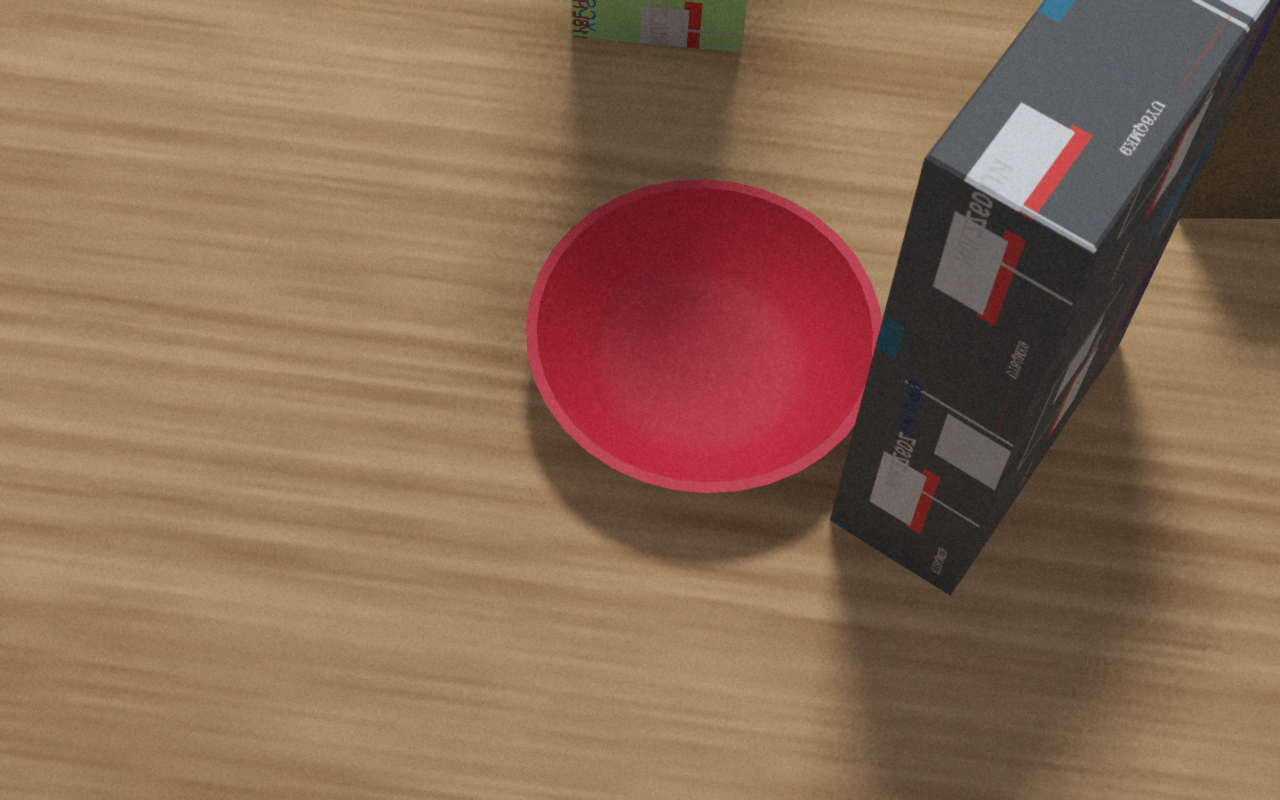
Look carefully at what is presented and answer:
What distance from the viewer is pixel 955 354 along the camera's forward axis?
0.471 meters

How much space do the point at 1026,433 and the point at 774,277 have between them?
12.5cm

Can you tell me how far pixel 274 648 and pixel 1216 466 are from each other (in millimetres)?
263

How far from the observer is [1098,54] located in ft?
1.419

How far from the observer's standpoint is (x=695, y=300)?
60.5 centimetres

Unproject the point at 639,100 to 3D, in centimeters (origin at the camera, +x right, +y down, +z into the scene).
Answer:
(0.0, -9.1, 64.1)

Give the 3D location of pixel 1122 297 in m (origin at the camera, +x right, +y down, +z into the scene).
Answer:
(0.120, -0.025, 0.526)

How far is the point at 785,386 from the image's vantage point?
0.593 m

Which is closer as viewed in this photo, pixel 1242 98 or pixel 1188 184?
pixel 1188 184

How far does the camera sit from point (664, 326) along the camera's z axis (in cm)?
60.1

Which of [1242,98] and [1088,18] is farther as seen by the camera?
[1242,98]

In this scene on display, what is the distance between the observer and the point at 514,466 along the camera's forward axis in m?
0.584

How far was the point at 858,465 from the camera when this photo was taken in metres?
0.542

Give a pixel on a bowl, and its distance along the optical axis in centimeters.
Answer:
(703,335), 60.0 centimeters

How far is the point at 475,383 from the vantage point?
1.953ft

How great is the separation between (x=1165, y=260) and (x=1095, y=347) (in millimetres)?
95

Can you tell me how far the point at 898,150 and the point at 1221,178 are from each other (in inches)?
3.71

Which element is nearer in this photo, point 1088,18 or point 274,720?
point 1088,18
